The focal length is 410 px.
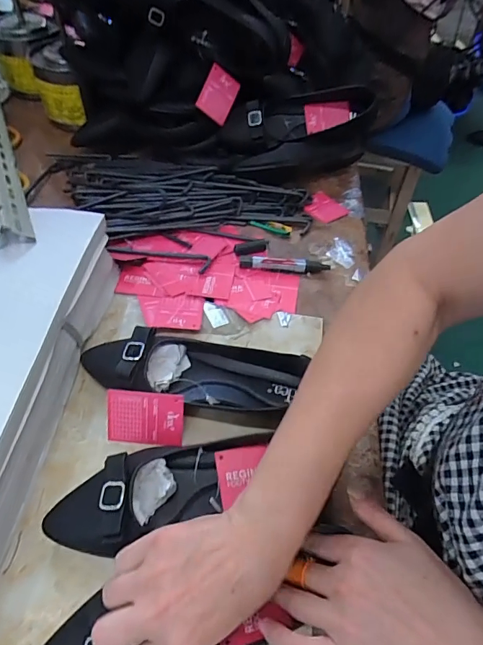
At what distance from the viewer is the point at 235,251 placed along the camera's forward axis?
58.3 centimetres

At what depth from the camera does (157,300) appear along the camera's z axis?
513 mm

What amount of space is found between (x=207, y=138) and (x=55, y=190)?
257 millimetres

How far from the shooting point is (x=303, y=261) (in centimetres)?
55.9

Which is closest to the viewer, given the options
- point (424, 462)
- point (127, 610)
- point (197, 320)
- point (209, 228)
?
point (127, 610)

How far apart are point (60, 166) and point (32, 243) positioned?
0.329m

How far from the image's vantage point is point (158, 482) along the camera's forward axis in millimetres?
366

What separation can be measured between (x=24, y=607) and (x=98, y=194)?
51.3 centimetres

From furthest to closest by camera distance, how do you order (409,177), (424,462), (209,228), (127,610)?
(409,177)
(209,228)
(424,462)
(127,610)

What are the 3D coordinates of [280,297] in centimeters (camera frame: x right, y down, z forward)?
(5.1, -3.2, 53.6)

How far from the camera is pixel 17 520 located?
0.362m

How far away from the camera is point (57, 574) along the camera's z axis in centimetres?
33.9

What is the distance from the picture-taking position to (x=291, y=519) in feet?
0.924

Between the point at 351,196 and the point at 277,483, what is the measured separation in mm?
559

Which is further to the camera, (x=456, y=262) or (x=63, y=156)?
(x=63, y=156)

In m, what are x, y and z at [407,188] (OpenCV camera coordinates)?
(0.538, -0.433, 1.339)

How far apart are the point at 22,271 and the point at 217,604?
13.94 inches

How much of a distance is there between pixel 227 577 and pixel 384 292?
22.7cm

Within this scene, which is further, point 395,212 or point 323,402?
point 395,212

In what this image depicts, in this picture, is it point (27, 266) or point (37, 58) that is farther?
point (37, 58)

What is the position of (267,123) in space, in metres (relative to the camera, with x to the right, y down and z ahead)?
(0.042, -0.320, 0.664)

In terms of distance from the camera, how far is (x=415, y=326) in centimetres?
29.3

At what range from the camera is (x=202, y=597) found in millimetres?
260
